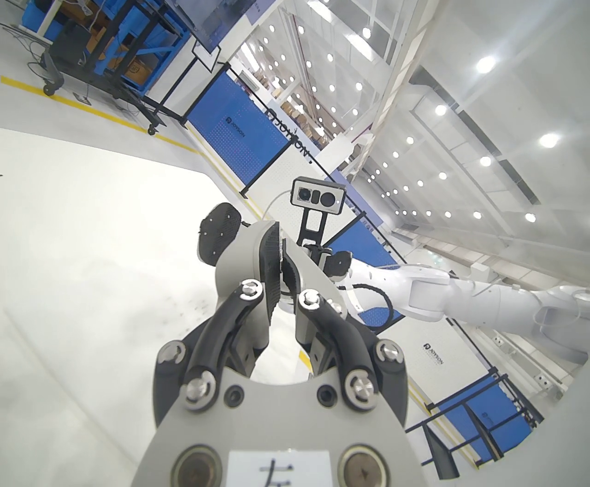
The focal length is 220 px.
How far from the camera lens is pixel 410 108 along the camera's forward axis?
4580 millimetres

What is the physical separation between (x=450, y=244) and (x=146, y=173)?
25.332 feet

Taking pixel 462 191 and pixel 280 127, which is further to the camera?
pixel 462 191

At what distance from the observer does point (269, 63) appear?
6.387 m

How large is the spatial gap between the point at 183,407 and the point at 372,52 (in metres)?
6.034

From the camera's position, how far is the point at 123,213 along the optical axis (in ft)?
1.179

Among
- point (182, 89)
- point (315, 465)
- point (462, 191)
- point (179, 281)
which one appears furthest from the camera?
point (462, 191)

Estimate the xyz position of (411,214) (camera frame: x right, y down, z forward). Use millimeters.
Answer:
(3951, -944, 6900)

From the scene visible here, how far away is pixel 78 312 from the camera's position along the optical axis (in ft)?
0.729

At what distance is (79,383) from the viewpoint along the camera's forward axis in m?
0.187

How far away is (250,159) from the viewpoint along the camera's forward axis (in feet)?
10.691

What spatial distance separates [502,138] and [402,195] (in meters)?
3.542

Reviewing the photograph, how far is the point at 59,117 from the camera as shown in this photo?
4.485ft

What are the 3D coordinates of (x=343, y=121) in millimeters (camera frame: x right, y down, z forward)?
(1711, -3698, 6589)

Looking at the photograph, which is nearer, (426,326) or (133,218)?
(133,218)

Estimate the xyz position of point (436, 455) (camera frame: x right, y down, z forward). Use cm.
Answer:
(111.5, 157.6, 149.0)

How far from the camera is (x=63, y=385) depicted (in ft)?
0.579

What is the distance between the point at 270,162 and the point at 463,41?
10.429ft

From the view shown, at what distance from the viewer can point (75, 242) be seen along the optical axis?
0.266 metres

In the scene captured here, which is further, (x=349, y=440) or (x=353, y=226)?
(x=353, y=226)

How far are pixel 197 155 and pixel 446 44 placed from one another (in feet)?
13.135

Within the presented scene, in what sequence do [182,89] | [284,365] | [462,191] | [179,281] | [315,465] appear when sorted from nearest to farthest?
[315,465], [179,281], [284,365], [182,89], [462,191]

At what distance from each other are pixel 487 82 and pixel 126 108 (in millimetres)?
4737
